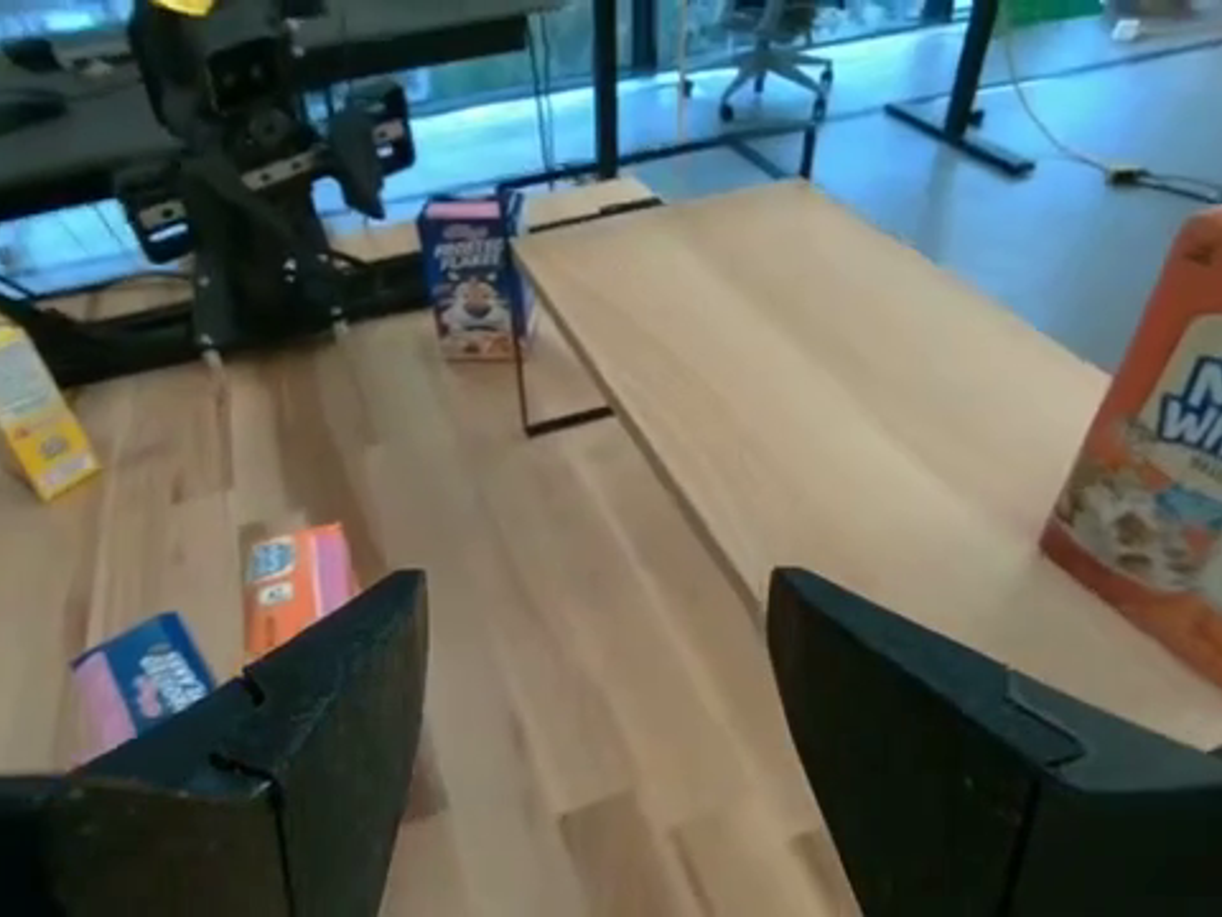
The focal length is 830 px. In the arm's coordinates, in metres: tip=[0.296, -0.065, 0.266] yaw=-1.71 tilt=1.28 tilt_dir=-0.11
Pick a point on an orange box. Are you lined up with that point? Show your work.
Orange box: at (1190, 518)
Going straight down, the gripper lands: below the image
Error right in the image ≈ 0.165 m
Error up in the image ≈ 0.094 m
Image right, in the arm's axes = (cos(yaw), sin(yaw)) = (cos(-1.71), sin(-1.71)) = (-0.139, -0.990)
Image up, in the arm's axes = (-sin(yaw), cos(yaw)) = (0.990, -0.139)
Move = error right × image right + error up × image up = 0.165 × (-0.139, -0.990) + 0.094 × (0.990, -0.139) = (0.070, -0.176) m
New position = tip + move = (0.296, -0.065) + (0.070, -0.176) = (0.366, -0.241) m
Length of the move = √(0.070² + (-0.176)²) = 0.189 m
Lined up (within 0.02 m)? 0.189 ≥ 0.02, so no
